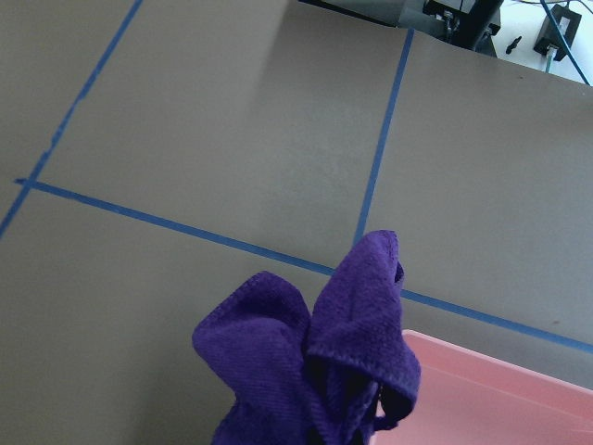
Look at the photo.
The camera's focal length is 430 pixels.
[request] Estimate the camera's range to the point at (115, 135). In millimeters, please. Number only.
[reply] 488
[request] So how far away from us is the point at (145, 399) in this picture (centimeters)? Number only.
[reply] 42.4
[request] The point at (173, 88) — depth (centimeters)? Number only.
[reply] 51.7
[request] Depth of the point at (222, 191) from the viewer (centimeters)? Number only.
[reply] 49.4
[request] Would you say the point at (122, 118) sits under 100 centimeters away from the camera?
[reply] Yes.
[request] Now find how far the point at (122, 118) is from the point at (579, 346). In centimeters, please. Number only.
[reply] 61.1
